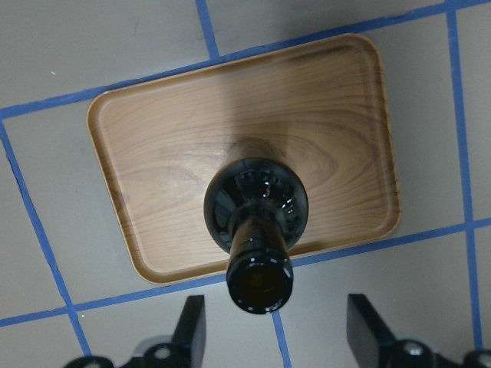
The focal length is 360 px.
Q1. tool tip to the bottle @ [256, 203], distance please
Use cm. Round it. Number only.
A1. 8

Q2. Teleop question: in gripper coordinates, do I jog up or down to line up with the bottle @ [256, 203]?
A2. up

